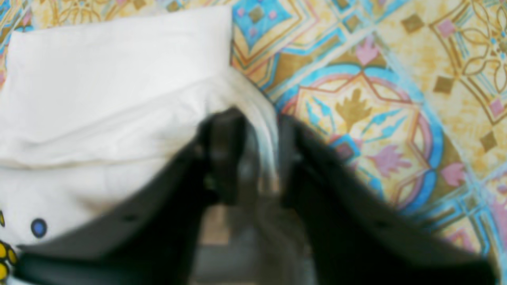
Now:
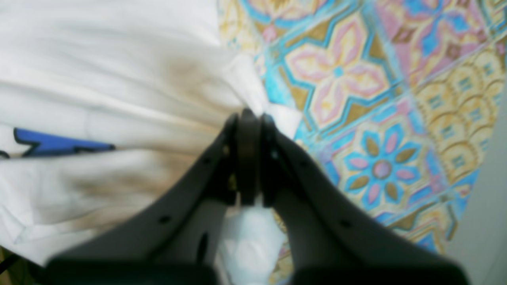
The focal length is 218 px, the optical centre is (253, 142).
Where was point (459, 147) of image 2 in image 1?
out of view
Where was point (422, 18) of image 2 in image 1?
out of view
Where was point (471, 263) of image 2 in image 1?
out of view
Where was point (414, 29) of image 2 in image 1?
out of view
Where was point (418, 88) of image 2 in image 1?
out of view
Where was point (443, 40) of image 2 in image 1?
out of view
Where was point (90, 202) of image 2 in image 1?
out of view
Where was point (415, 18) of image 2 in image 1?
out of view
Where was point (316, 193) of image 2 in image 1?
on the gripper
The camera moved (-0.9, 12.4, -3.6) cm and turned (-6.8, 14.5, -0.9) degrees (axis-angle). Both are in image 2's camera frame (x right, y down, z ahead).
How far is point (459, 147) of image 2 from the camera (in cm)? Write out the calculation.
Same point in image 1: out of view, so can't triangulate
Estimated depth ≈ 18.4 cm
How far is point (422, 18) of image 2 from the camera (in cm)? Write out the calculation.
Same point in image 1: out of view, so can't triangulate
Estimated depth ≈ 16.8 cm
